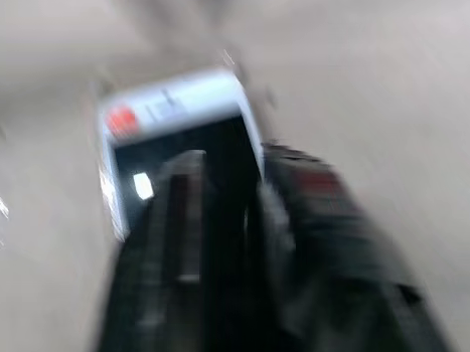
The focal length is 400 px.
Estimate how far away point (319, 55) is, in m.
0.168
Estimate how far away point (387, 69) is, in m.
0.163
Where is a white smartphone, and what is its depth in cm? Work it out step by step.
Position in the image: (155, 122)
Endpoints: (106, 168), (255, 124)
Size in the image = sqrt((255 - 106)**2 + (168 - 124)**2) = 155 px
Real size ~ 5.1 cm
Depth = focal length * real size / size in the image = 400 * 5.1 / 155 = 13.2 cm
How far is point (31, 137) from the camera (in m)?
0.161
